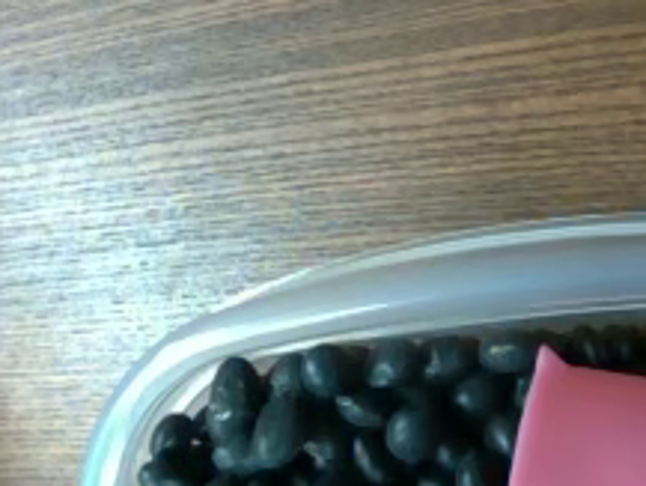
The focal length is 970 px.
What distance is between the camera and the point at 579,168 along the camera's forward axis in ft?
0.675

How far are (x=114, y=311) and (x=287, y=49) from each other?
82 millimetres

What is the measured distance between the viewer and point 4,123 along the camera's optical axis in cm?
27.7

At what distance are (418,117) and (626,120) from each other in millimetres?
47

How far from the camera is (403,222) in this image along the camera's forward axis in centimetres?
22.4

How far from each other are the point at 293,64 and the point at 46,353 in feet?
0.343

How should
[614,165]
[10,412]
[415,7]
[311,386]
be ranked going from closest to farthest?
1. [311,386]
2. [614,165]
3. [415,7]
4. [10,412]

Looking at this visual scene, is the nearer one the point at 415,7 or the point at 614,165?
the point at 614,165

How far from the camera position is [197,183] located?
0.249 meters

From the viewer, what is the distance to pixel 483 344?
0.501 ft

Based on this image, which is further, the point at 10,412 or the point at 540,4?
the point at 10,412

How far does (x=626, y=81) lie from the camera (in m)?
0.202

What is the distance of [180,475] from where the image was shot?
0.162 metres

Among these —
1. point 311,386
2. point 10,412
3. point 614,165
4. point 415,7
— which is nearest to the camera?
point 311,386

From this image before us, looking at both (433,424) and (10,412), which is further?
(10,412)

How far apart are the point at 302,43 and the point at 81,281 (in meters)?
0.087

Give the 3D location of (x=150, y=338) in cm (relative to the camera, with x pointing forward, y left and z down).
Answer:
(25.5, 4.4, 2.5)

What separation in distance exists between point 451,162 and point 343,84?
0.107 ft

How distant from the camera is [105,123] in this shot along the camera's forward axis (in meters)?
0.262

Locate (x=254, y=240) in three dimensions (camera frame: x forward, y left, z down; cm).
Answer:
(24.2, 1.6, 0.0)

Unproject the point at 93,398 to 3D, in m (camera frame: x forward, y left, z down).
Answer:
(0.262, 0.060, 0.042)

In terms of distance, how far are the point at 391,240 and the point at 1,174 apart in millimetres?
117

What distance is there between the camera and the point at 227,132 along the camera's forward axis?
0.806ft
